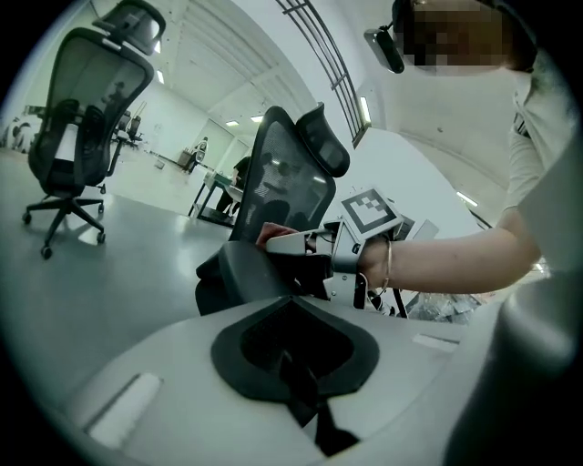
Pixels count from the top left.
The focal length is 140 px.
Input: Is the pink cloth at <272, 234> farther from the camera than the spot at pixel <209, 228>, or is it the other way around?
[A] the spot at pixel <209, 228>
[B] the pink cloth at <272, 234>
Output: A
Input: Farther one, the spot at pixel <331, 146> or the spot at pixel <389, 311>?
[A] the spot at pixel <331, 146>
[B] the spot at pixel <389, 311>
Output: B
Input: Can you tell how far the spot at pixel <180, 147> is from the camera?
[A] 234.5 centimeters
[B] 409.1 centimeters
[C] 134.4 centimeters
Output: B
